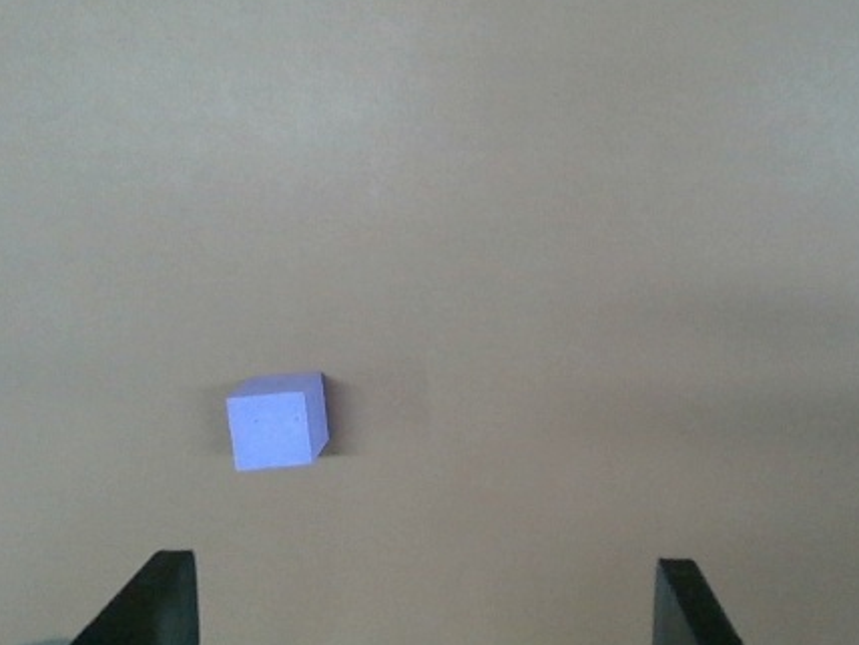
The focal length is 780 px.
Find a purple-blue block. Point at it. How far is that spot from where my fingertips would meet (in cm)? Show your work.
Where the fingertips would meet: at (427, 598), depth ≈ 16.4 cm
Purple-blue block: at (275, 410), depth ≈ 59.2 cm
Forward = object depth - fingertip depth = 59.2 - 16.4 = 42.8 cm
Right of the fingertips ≈ -14.2 cm
Down from the fingertips ≈ 1.9 cm
Total distance = √(forward² + right² + down²) = √(42.8² + (-14.2)² + 1.9²) = 45.1 cm
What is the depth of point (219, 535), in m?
0.672
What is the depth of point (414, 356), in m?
0.642
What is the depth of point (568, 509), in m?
0.658
